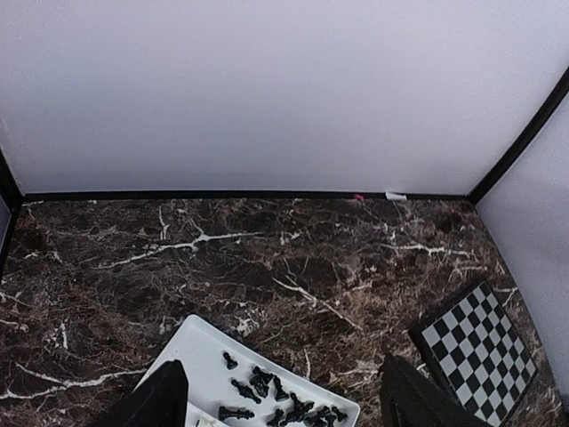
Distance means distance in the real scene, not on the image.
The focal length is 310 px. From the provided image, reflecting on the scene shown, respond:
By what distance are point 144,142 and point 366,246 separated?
1.458 feet

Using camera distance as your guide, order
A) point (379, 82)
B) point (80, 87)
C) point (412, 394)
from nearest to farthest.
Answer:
point (412, 394)
point (80, 87)
point (379, 82)

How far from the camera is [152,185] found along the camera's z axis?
533 mm

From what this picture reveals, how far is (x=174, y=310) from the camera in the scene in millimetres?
409

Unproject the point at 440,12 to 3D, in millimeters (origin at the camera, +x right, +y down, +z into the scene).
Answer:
(259, -319, 362)

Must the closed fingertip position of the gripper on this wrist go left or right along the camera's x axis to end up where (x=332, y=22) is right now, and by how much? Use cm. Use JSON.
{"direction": "right", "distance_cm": 7.5}

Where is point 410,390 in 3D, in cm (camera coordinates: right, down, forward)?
(3.8, 5.1, 7.2)

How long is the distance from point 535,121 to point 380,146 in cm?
50.5

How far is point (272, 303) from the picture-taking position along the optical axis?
454mm

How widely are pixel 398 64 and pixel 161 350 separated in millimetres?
566

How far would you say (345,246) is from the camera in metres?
0.558

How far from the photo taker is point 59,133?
39.6cm

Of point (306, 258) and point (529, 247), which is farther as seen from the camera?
point (529, 247)

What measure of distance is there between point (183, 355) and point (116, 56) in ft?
1.361

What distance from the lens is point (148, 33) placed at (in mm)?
324

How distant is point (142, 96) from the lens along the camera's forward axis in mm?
395

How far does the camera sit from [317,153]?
56.6cm

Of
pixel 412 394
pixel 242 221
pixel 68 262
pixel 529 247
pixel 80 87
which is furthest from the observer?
pixel 529 247

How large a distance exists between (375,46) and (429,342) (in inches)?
19.45

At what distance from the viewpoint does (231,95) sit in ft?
1.420

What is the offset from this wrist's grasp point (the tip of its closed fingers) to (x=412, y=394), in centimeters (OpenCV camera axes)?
(3.6, -0.3, -2.2)

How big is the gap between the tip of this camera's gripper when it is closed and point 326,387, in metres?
0.361

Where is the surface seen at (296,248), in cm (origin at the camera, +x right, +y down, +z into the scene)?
(3.4, 5.9, 53.0)

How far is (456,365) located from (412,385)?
50.3cm

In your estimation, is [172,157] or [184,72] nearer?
[184,72]

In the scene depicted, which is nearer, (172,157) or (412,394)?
(412,394)

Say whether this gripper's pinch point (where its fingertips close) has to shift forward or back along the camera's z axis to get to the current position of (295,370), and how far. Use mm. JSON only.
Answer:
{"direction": "forward", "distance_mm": 304}
